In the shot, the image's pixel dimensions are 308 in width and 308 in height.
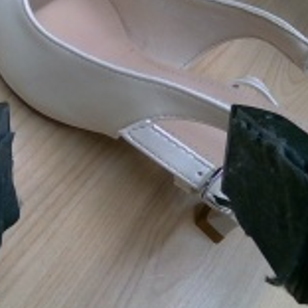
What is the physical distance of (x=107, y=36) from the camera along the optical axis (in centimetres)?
20.9

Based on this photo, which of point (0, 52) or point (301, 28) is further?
point (301, 28)

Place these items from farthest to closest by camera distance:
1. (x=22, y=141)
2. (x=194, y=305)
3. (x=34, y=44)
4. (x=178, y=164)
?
(x=194, y=305), (x=22, y=141), (x=34, y=44), (x=178, y=164)

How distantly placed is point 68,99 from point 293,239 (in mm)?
105

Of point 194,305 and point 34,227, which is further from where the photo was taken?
point 194,305

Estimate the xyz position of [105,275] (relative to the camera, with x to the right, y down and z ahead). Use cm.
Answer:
(-2.1, 5.1, 18.3)

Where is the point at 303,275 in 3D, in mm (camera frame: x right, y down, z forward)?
(26, 22, 85)

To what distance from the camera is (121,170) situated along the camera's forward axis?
204 millimetres

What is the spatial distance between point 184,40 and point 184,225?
8.7cm

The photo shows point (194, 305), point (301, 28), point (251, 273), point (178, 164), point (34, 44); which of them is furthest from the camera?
point (301, 28)

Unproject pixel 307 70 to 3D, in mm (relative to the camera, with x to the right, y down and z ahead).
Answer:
(52, -30, 160)

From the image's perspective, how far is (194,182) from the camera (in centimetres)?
13.7

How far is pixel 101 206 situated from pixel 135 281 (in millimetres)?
35

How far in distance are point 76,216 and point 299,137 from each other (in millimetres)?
115

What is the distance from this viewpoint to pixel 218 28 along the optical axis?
18.6 centimetres

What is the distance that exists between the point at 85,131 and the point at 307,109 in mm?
162

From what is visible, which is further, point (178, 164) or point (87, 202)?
point (87, 202)

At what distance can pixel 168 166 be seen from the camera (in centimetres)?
13.6

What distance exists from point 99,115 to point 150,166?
0.059 metres

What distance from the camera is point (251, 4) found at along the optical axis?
306 millimetres

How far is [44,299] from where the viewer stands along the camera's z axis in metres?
0.165

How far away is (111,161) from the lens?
0.203 m

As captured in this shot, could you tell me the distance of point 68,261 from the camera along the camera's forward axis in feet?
0.575
